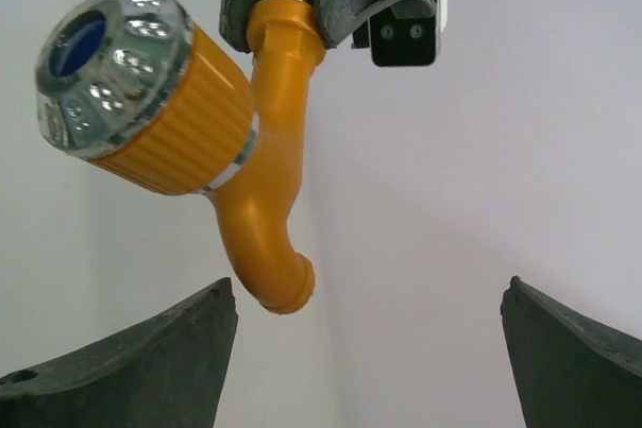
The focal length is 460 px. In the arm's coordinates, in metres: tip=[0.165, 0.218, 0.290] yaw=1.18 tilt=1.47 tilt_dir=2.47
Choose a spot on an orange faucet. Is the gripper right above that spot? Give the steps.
Orange faucet: at (264, 150)
Going straight down, the gripper lands: left of the picture
Gap right in the picture ≈ -0.041 m, ignoring height (the point only appears right of the landing spot because of the viewpoint)
Gap up in the picture ≈ 0.029 m
Picture right, in the arm's axes = (cos(yaw), sin(yaw)) = (cos(1.18), sin(1.18)) = (0.381, 0.925)
Picture up, in the arm's axes = (-sin(yaw), cos(yaw)) = (-0.925, 0.381)
Move = gap right · picture right + gap up · picture up = -0.041 · (0.381, 0.925) + 0.029 · (-0.925, 0.381) = (-0.042, -0.027) m
Goal = tip + move = (0.165, 0.218) + (-0.042, -0.027) = (0.123, 0.191) m
Length of the move = √((-0.042)² + (-0.027)²) = 0.050 m
Lined up (within 0.02 m)? 0.050 ≥ 0.02, so no
